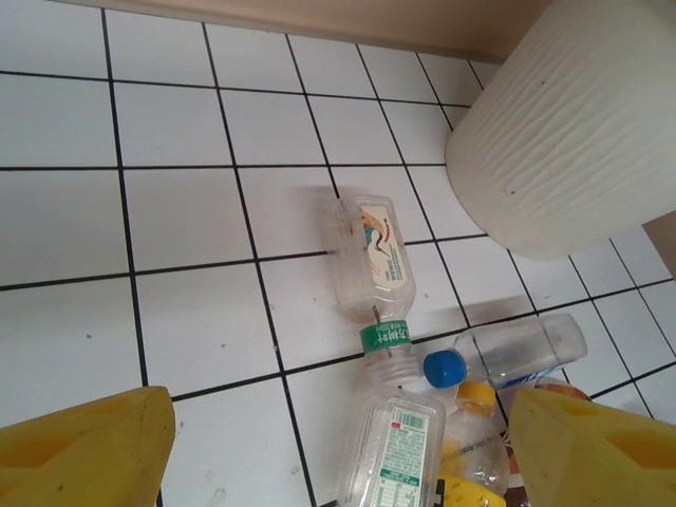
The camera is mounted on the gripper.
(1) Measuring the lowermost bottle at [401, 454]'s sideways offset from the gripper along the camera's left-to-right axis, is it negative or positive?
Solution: positive
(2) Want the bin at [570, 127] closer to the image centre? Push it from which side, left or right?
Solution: right
